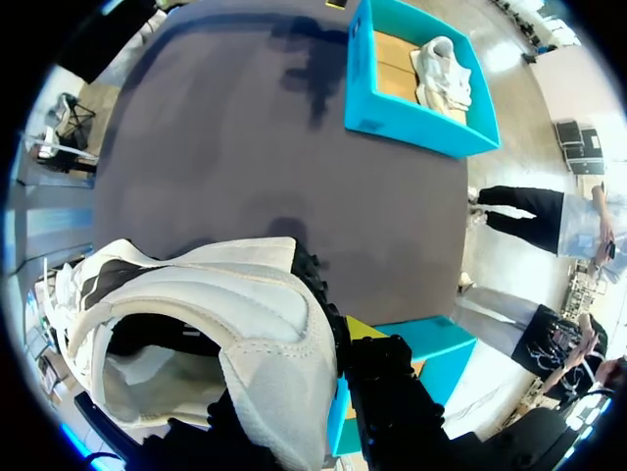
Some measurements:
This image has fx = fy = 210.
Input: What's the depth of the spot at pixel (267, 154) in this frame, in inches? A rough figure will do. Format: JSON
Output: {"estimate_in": 13}
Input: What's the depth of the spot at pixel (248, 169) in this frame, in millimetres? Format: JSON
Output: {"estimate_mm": 336}
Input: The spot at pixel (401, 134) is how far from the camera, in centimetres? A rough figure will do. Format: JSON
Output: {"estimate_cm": 35}
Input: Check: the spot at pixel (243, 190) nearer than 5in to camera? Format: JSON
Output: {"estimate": false}
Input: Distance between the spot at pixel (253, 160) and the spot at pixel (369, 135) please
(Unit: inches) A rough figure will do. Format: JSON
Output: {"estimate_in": 9}
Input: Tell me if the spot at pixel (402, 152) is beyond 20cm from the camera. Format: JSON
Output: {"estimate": true}
